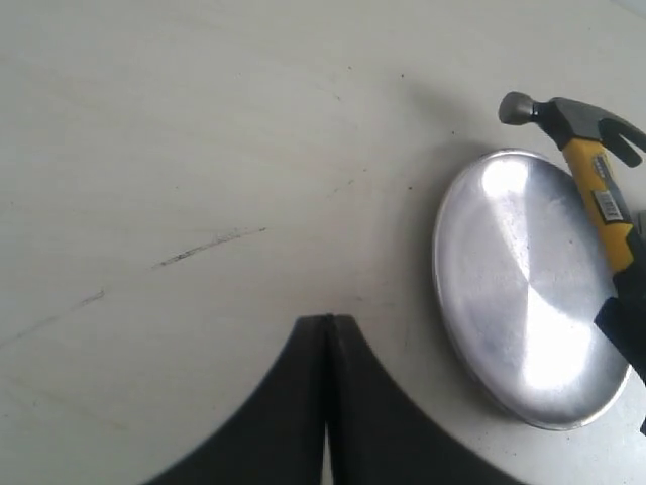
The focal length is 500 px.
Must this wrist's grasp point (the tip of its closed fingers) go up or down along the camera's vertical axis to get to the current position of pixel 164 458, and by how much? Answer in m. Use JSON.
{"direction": "down", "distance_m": 0.080}

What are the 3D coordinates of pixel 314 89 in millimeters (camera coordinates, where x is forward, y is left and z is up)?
(330, 5, 87)

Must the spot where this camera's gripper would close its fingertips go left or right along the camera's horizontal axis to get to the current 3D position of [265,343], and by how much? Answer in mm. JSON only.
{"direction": "left", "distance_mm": 32}

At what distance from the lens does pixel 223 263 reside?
0.272 metres

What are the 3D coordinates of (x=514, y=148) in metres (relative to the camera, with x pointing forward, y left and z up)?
(0.402, -0.155, 0.058)

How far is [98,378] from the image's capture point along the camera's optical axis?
232mm

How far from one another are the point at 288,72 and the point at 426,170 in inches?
4.65

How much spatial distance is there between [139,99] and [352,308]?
0.560ft

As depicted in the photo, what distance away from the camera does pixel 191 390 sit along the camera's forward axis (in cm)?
24.8

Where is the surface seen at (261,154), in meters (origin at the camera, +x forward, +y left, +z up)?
(0.300, 0.036, 0.040)

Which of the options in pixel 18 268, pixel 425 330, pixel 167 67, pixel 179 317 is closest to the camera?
pixel 18 268

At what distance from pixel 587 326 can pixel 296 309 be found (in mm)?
242

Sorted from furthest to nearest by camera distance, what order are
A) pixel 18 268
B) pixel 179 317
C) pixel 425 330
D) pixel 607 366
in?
pixel 607 366
pixel 425 330
pixel 179 317
pixel 18 268

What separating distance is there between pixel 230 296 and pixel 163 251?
0.141ft

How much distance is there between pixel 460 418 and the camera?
31.4cm

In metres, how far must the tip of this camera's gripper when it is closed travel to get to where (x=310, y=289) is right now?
0.172

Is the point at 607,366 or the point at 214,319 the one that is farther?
the point at 607,366

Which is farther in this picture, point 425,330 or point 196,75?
point 425,330

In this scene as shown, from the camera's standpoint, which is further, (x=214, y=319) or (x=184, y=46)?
(x=184, y=46)

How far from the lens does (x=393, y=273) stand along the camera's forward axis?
0.319m

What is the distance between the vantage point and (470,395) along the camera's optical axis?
0.323m

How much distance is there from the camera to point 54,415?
0.221m

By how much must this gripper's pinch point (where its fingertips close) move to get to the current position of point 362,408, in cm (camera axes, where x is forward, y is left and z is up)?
(-4.2, -0.5, 0.3)

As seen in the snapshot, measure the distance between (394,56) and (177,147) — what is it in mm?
183

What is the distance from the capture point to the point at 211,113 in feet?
0.960

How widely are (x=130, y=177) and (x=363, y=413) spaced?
0.724ft

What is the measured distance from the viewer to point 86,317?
23.6 cm
